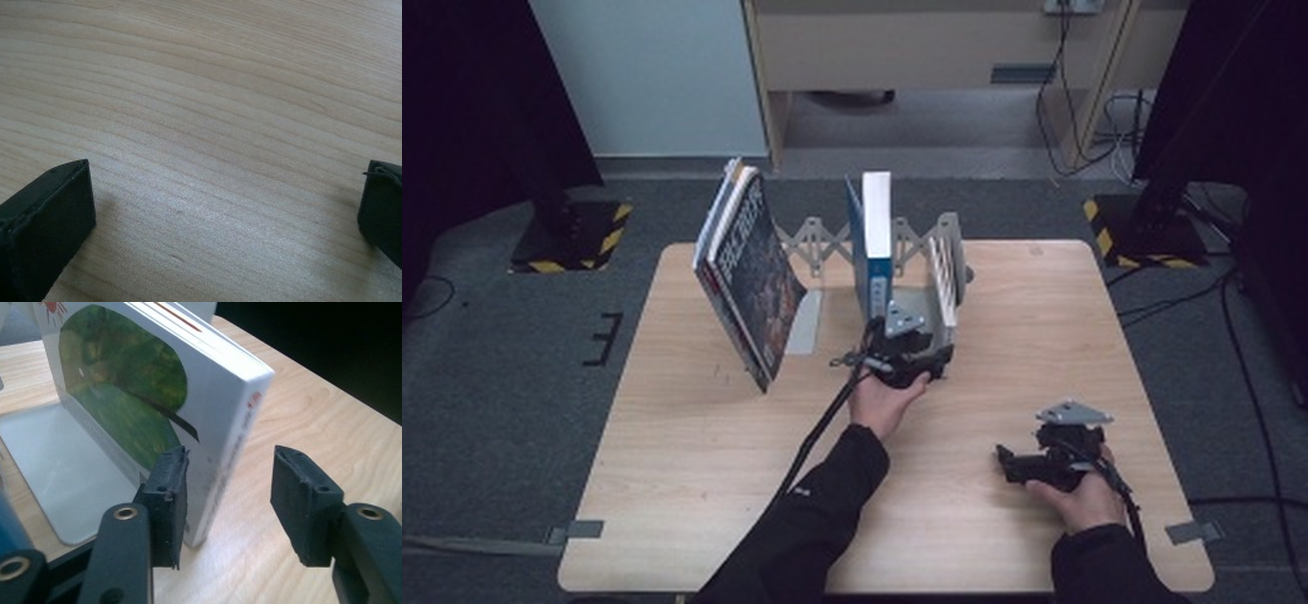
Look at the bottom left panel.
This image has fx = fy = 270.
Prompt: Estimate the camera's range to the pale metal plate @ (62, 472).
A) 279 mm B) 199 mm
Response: B

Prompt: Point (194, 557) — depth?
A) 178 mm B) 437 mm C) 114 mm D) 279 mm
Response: A

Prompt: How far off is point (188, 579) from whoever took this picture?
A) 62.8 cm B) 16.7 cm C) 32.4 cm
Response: B

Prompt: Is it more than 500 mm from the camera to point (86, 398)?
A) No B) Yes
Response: A

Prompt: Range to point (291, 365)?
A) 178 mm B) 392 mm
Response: B

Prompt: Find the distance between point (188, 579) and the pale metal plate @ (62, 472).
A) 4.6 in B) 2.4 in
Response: A

